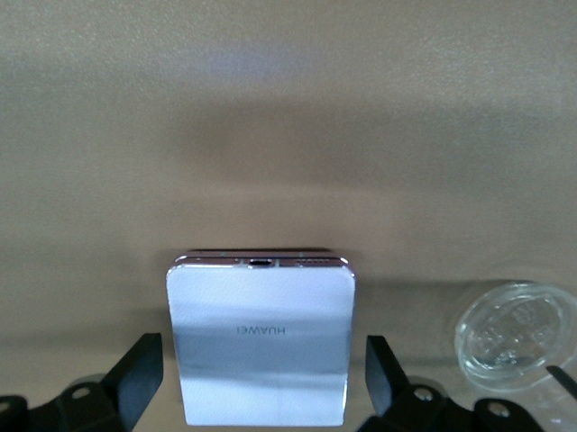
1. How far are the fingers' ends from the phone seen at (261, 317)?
about 2.9 cm
